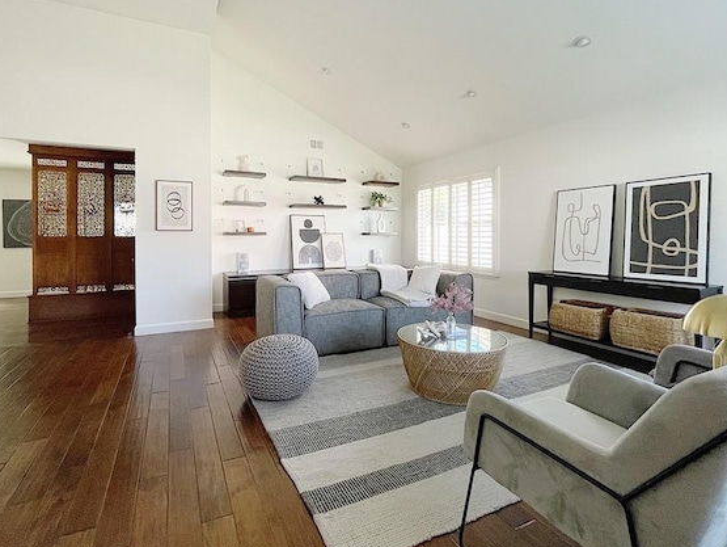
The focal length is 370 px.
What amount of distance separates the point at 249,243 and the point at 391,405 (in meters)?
4.15

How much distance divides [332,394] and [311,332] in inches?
36.7

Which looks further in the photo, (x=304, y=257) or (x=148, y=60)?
(x=304, y=257)

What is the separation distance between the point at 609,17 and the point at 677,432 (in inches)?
131

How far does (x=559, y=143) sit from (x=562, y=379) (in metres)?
2.87

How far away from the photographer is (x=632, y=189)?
12.6ft

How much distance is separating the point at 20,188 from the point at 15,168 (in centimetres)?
38

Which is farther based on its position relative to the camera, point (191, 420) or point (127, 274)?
point (127, 274)

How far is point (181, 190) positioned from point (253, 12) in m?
2.27

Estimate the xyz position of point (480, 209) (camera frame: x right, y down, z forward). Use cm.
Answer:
(174, -98, 556)

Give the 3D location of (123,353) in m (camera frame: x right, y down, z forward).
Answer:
(-2.48, 0.82, 3.71)

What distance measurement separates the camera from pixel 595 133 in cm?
414

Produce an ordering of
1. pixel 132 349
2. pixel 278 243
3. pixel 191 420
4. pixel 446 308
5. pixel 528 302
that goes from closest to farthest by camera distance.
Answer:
pixel 191 420 < pixel 446 308 < pixel 132 349 < pixel 528 302 < pixel 278 243

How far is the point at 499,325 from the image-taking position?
5.12m

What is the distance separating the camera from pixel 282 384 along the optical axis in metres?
2.62

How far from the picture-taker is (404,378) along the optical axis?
3167 mm

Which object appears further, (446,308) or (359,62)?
(359,62)

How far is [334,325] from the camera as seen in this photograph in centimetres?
375

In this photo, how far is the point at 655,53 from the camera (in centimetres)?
318

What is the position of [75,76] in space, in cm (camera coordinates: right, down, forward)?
(-328, -224, 393)

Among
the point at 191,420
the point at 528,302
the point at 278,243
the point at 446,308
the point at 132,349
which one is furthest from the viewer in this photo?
the point at 278,243

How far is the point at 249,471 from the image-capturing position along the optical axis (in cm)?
194

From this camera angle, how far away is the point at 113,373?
317cm
